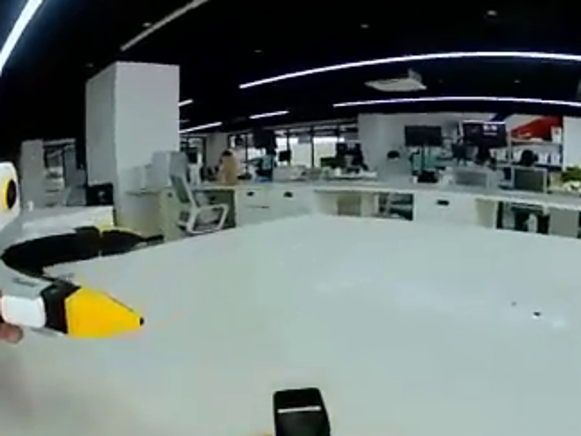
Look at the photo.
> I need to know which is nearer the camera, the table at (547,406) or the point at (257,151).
The table at (547,406), by the look of it.
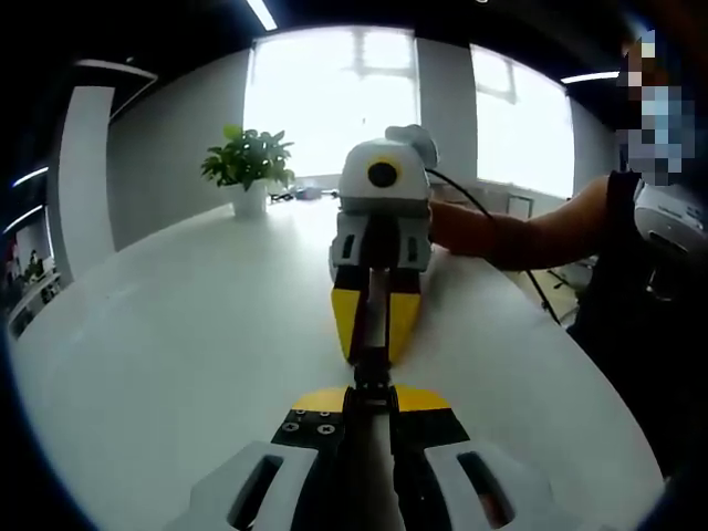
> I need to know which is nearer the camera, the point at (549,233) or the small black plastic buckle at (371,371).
The small black plastic buckle at (371,371), by the look of it.
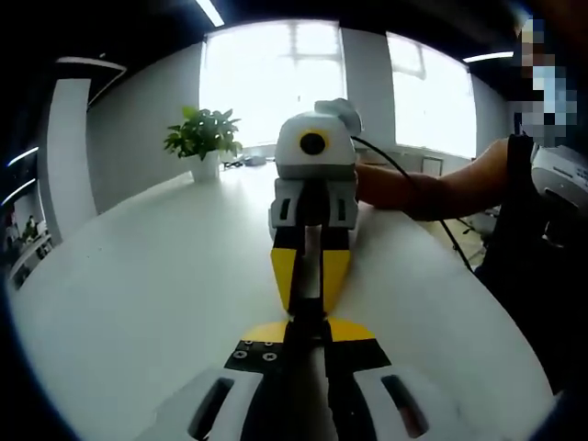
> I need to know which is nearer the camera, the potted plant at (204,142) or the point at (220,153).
The potted plant at (204,142), by the look of it.
